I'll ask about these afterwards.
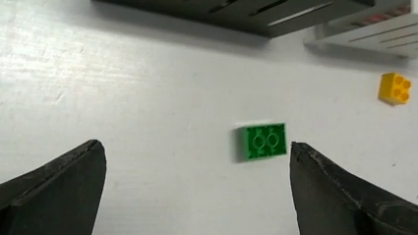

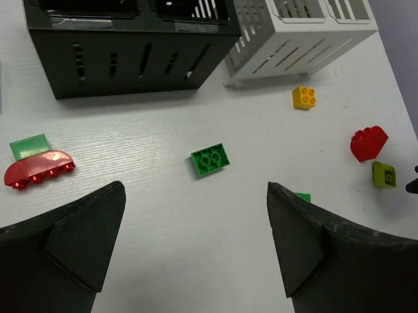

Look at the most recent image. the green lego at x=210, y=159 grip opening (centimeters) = 3.3
